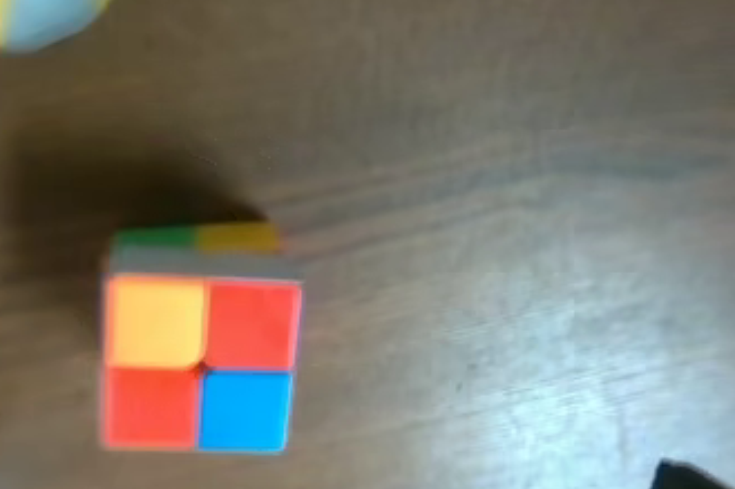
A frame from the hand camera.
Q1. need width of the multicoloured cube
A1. 0.050 meters

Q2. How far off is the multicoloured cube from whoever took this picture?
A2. 0.185 meters

